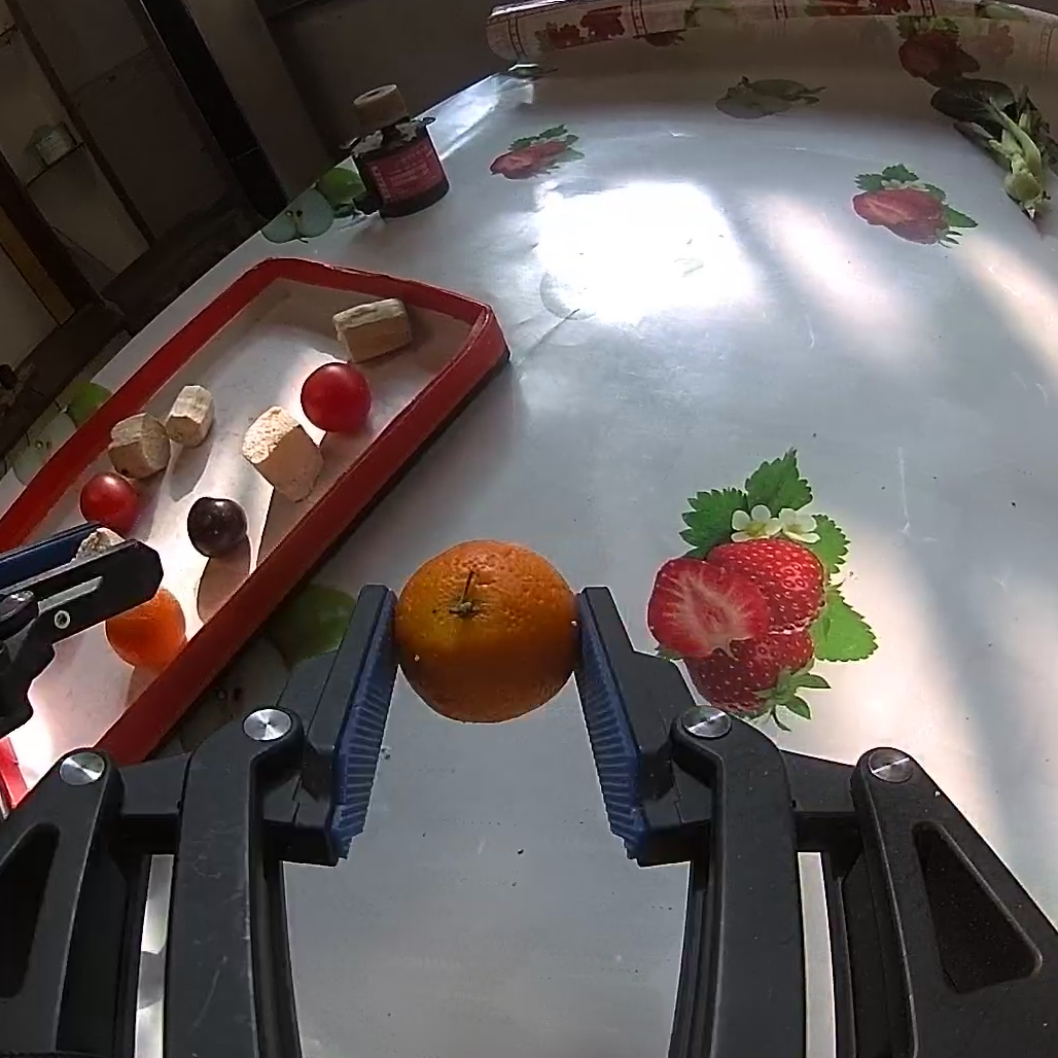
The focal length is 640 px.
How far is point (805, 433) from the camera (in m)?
0.217
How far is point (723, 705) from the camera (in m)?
0.166
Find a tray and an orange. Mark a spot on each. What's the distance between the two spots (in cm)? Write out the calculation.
Tray: pixel (455, 391), depth ≈ 26.6 cm
Orange: pixel (486, 631), depth ≈ 10.5 cm
Offset in the image plane ≈ 5.5 cm
Depth offset = 26.6 − 10.5 = 16.1 cm
Straight-line distance = √(offset in the image plane² + depth offset²) = √(5.5² + 16.1²) = 17.0 cm
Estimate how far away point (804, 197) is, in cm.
31.4
